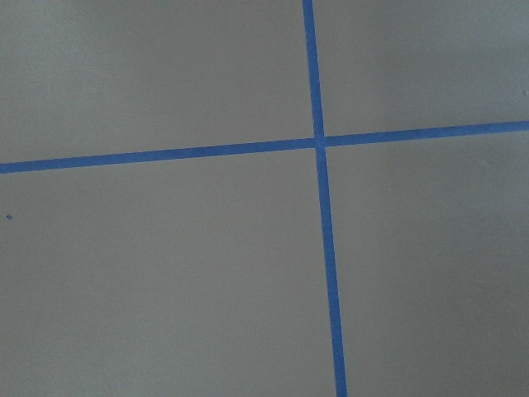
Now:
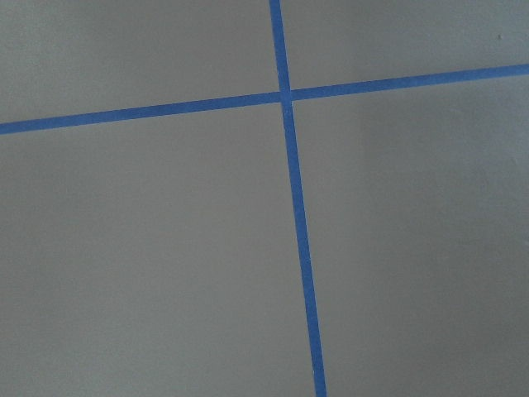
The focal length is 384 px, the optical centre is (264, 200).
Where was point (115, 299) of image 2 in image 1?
[153, 326]
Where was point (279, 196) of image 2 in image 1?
[310, 235]
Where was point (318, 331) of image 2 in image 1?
[343, 366]
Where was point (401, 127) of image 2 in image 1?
[428, 175]
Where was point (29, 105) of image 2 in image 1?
[83, 142]
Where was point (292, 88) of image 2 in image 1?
[326, 135]
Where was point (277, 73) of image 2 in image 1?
[312, 120]
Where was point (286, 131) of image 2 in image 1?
[319, 174]
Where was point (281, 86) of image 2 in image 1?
[316, 133]
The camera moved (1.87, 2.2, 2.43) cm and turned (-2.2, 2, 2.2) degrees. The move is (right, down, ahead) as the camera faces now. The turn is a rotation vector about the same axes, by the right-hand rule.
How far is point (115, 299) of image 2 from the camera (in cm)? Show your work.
Same point in image 1: (153, 326)
Lens distortion: small
With the camera's turn undone = (153, 326) rotated by (2.2, -2, -2.2) degrees = (144, 315)
Disparity in x = 144 - 115 = 29 px
Pixels from centre = 144 - 264 = -120 px
Depth = (focal length * move right - pixels from centre * move ahead) / disparity = (384 * 1.87 - (-120) * 2.43) / 29 = (718.08 - (-291.6)) / 29 = 1009.68 / 29 = 34.8 cm
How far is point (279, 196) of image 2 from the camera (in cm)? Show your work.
Same point in image 1: (310, 235)
Lens distortion: small
With the camera's turn undone = (310, 235) rotated by (2.2, -2, -2.2) degrees = (297, 219)
Disparity in y = 219 - 196 = 23 px
Pixels from centre = 219 - 200 = 19 px
Depth = (focal length * move down - pixels from centre * move ahead) / disparity = (384 * 2.2 - 19 * 2.43) / 23 = (844.8 - 46.17) / 23 = 798.63 / 23 = 34.7 cm
